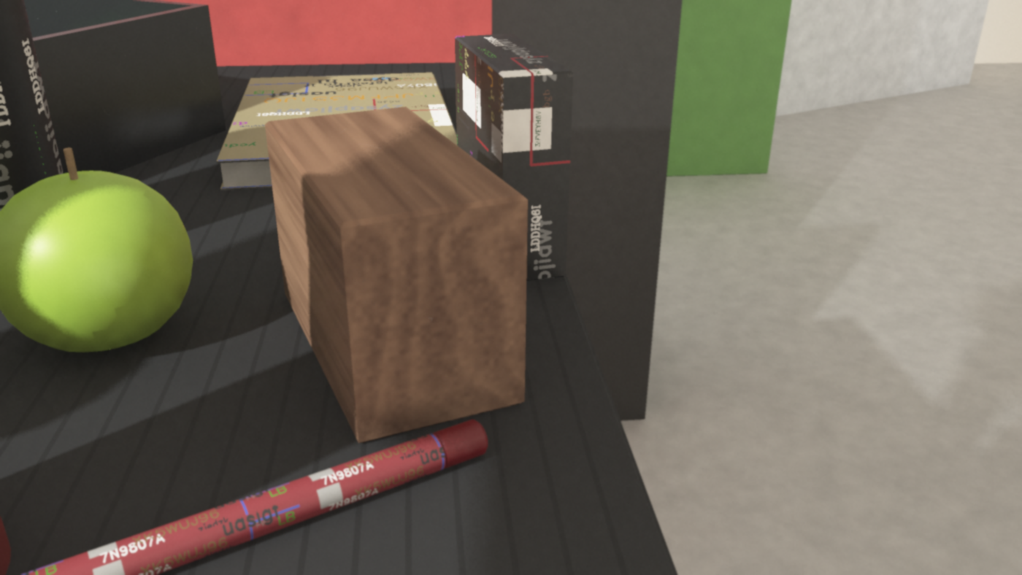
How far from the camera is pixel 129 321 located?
0.943ft

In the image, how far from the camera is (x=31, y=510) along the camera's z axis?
0.233 meters

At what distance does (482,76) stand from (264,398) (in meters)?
0.151

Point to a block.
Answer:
[401, 268]

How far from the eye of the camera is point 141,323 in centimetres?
29.2

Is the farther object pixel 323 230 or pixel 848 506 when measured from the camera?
pixel 848 506

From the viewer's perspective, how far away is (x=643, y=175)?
162.3cm

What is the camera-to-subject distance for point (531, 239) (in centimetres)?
35.1

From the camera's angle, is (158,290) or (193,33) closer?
(158,290)

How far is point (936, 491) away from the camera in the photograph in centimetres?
166.8

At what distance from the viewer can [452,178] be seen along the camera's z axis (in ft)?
0.854

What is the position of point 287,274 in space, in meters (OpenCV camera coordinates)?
(-0.083, -0.005, 0.329)

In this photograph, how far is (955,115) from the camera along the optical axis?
4058 mm

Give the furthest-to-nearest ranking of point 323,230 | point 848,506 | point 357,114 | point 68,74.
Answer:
point 848,506 > point 68,74 > point 357,114 > point 323,230

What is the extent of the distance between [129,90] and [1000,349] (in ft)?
7.194

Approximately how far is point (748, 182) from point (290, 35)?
104.89 inches

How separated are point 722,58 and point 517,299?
3.034 metres

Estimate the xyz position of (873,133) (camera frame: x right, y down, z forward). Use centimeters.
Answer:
(155.5, -66.2, 379.6)
